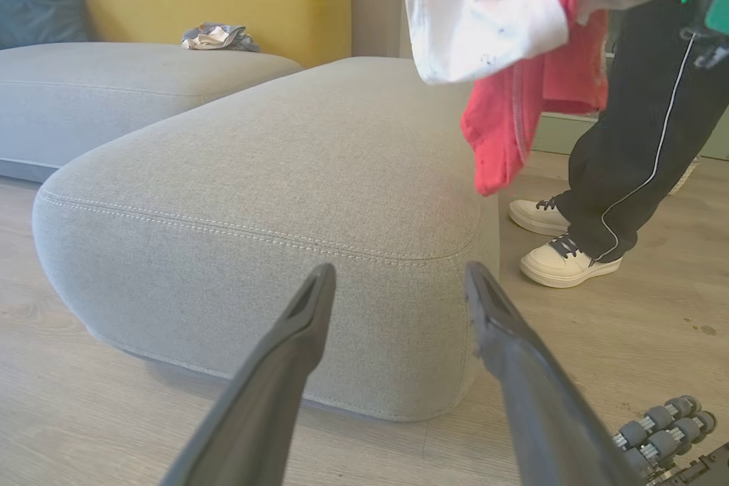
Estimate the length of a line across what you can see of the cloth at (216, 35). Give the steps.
Actual span ≈ 18.4 cm
Opposite edges: (183, 35), (251, 37)
Span in pixels = √((251 − 183)² + (37 − 35)²) = 68 px
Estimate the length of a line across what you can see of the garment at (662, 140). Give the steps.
Actual span ≈ 17.9 cm
Opposite edges: (601, 116), (697, 154)
Span in pixels = √((697 − 601)² + (154 − 116)²) = 103 px
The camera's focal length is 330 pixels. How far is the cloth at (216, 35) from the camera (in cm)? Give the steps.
Distance from the camera = focal length × actual span ÷ span in pixels = 330 × 18.4 ÷ 68 = 89.3 cm
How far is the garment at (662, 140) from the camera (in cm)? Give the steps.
Distance from the camera = focal length × actual span ÷ span in pixels = 330 × 17.9 ÷ 103 = 57.3 cm
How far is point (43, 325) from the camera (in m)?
0.576
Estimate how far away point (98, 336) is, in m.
0.450
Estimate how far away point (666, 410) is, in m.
0.336
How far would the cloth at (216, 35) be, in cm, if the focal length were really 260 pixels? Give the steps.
Distance from the camera = focal length × actual span ÷ span in pixels = 260 × 18.4 ÷ 68 = 70.4 cm
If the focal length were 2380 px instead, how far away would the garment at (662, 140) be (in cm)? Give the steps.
Distance from the camera = focal length × actual span ÷ span in pixels = 2380 × 17.9 ÷ 103 = 413.6 cm
